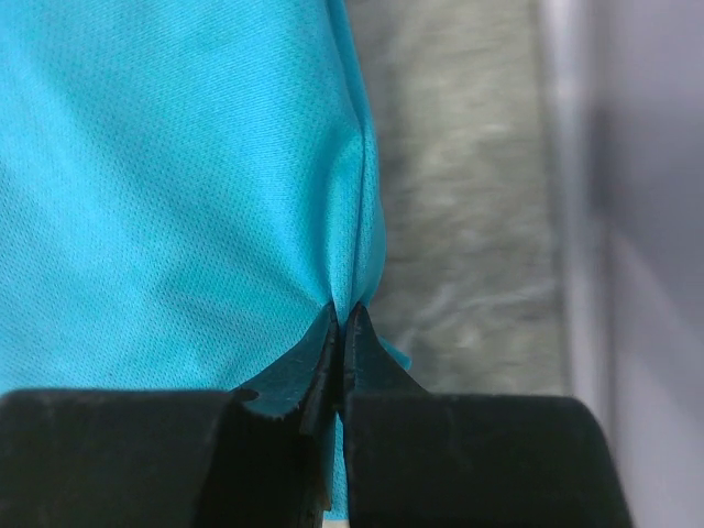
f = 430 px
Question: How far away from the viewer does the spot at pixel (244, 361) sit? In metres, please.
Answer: Looks like 0.150 metres.

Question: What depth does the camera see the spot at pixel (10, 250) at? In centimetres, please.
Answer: Estimated at 14.8 centimetres.

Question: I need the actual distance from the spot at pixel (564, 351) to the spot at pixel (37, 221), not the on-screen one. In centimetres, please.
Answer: Approximately 19.1 centimetres.

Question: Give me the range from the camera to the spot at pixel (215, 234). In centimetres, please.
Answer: Somewhere near 13.8 centimetres.

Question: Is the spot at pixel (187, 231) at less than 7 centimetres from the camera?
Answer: No.

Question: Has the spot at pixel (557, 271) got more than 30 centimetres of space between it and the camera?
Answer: No.

